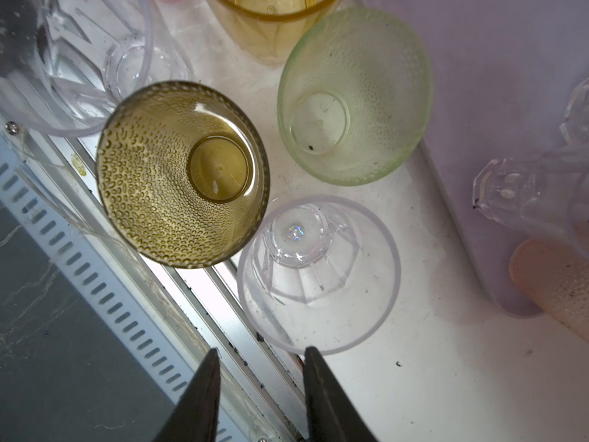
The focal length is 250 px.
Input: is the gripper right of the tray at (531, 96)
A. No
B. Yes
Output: A.
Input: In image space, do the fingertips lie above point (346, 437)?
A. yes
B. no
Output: A.
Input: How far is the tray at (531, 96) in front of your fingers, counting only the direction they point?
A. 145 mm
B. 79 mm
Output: A.
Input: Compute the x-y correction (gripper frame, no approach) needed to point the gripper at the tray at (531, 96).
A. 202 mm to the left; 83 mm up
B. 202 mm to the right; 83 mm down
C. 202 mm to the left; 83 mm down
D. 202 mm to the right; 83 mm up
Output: D.
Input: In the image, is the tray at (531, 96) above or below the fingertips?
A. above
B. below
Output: A.
